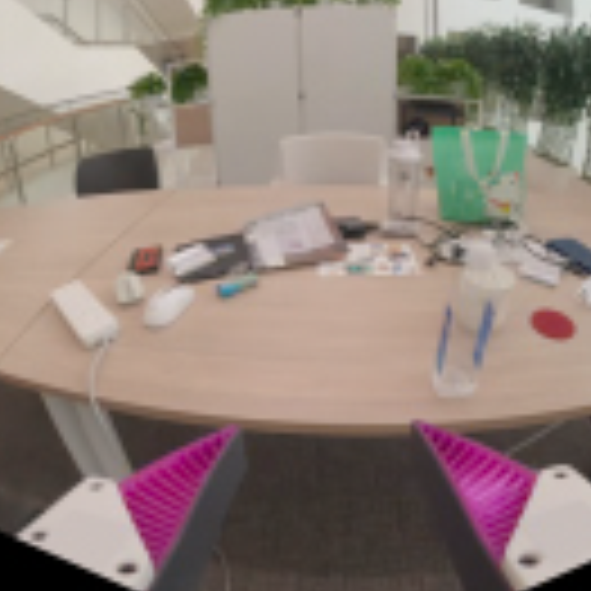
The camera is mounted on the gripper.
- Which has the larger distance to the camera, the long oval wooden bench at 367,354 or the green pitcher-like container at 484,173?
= green pitcher-like container
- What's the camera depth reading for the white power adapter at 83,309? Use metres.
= 0.68
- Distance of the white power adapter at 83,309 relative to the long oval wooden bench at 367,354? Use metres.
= 0.53
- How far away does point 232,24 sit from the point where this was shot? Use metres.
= 2.69
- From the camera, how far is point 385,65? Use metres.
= 2.75
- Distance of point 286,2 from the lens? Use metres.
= 2.65
